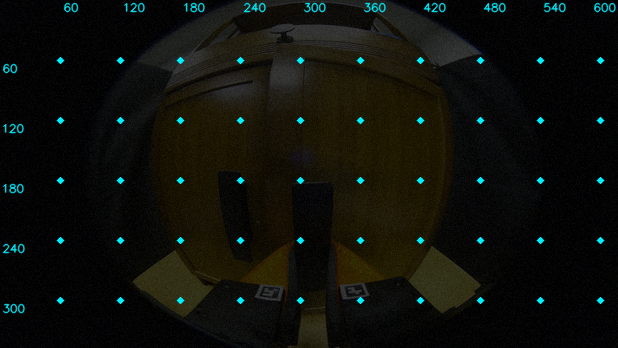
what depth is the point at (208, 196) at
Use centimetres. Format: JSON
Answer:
{"result_cm": 20.0}
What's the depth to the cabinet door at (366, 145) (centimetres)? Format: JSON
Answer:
{"result_cm": 16.7}
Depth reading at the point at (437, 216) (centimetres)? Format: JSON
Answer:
{"result_cm": 19.5}
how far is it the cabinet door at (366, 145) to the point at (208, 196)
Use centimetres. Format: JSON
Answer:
{"result_cm": 23.9}
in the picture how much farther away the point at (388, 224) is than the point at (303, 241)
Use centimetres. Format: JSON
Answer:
{"result_cm": 7.7}
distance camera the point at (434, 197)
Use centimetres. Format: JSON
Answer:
{"result_cm": 19.1}
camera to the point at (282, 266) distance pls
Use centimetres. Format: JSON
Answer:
{"result_cm": 9.4}
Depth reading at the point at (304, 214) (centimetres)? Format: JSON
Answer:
{"result_cm": 11.2}
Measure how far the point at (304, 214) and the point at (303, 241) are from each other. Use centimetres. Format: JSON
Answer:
{"result_cm": 2.7}
